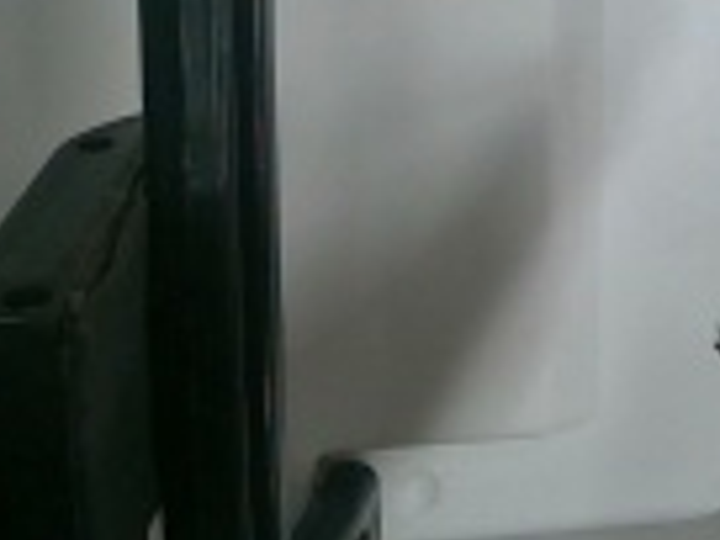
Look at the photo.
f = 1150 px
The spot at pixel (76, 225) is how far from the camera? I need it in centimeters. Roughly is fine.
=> Roughly 8 cm from the viewpoint.
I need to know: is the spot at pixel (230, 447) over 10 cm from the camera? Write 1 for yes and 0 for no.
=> 0
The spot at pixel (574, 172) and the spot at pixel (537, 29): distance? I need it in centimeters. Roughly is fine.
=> 2 cm
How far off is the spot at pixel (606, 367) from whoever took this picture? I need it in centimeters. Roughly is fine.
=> I'd estimate 14 cm.
